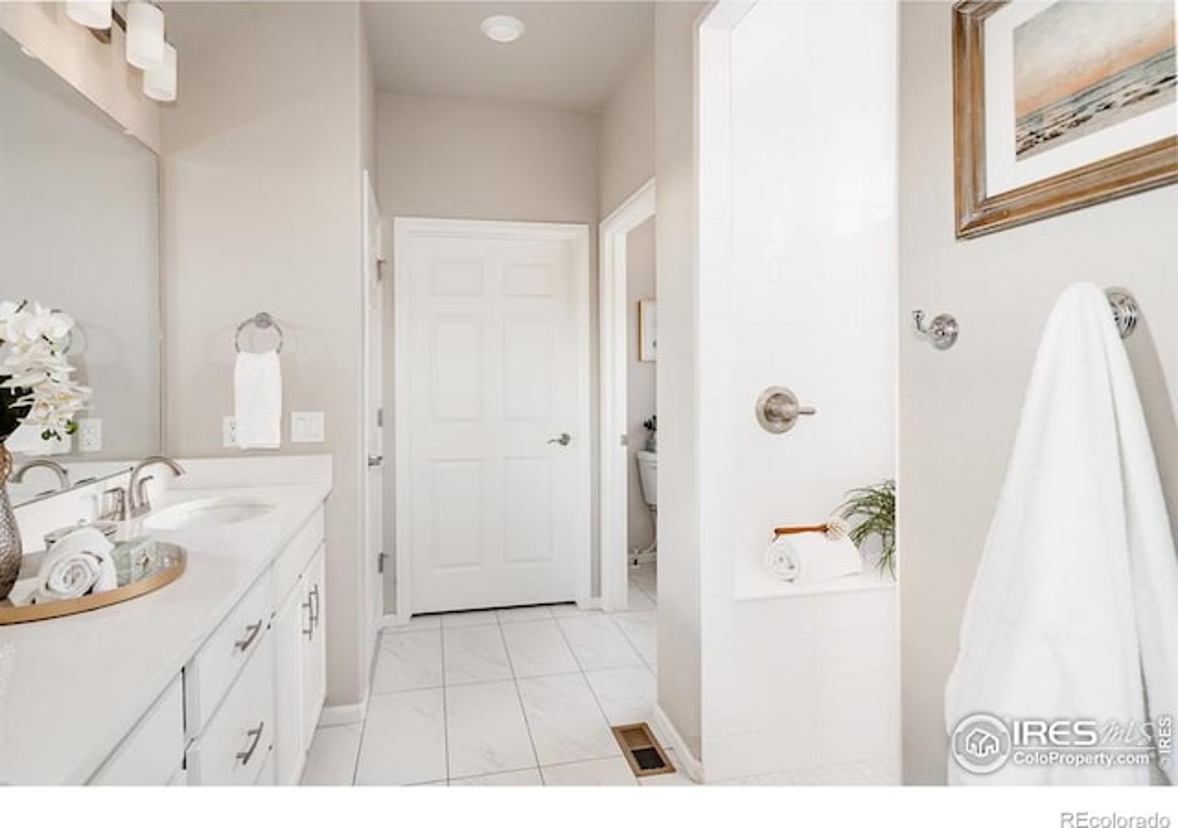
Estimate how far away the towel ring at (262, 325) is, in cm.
217.4
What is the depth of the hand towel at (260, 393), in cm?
208.6
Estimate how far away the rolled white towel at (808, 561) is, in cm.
194.5
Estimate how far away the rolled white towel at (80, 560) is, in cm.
101.9
